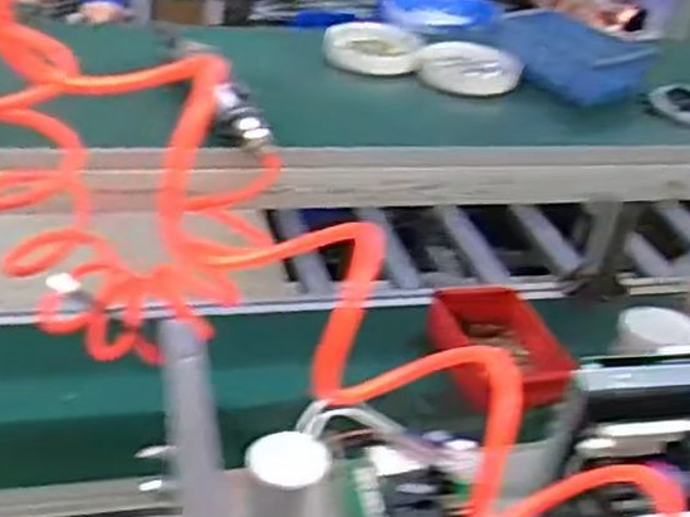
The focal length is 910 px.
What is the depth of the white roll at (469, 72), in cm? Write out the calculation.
Opposite edges: (416, 62), (521, 75)
Physical size ~ 11.2 cm
Apparent size = sqrt((521 - 416)**2 + (75 - 62)**2) = 106 px
Depth = focal length * physical size / apparent size = 910 * 11.2 / 106 = 96.2 cm
